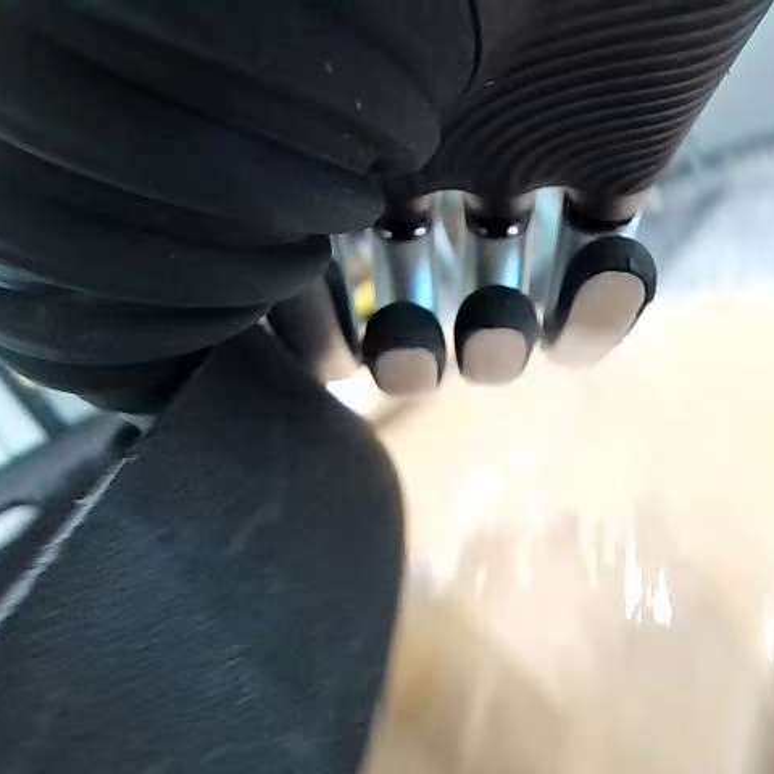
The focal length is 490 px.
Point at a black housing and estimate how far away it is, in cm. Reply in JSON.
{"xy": [158, 597], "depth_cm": 6.7}
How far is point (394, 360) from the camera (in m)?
0.115
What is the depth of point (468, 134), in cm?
7.5
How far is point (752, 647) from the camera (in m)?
0.143
